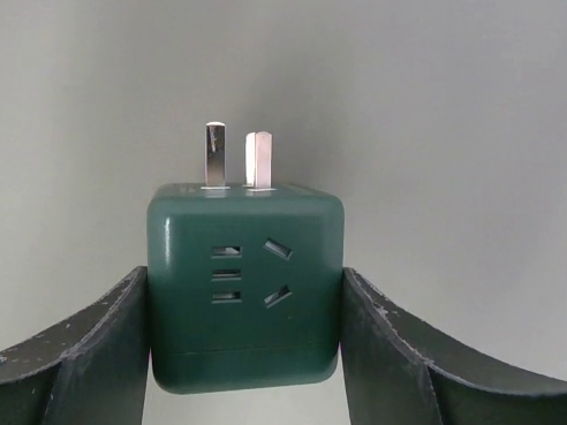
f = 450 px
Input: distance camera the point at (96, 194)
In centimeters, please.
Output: Approximately 20.7 centimetres.
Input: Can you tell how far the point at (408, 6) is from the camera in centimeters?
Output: Approximately 20.1 centimetres.
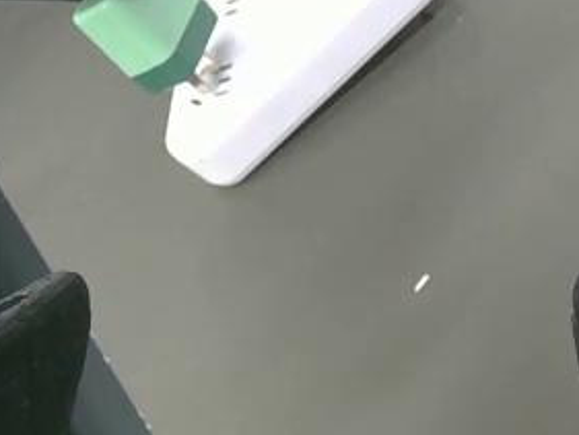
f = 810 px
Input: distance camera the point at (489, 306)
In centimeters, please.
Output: Approximately 29.2 centimetres.
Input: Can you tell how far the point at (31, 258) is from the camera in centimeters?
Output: Approximately 39.4 centimetres.
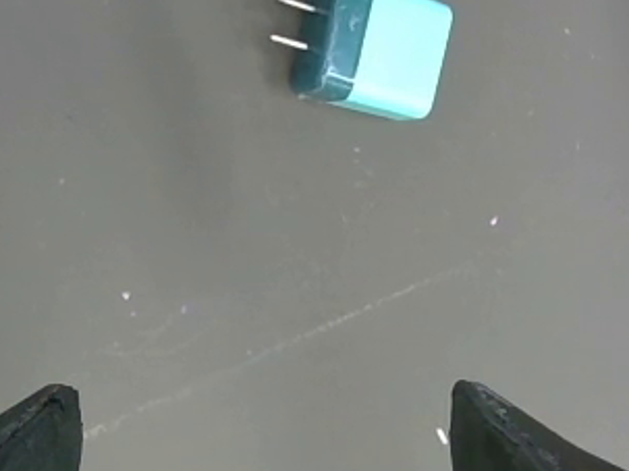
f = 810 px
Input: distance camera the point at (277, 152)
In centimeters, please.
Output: Approximately 29.6 centimetres.
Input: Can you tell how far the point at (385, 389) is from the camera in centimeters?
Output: Approximately 32.2 centimetres.
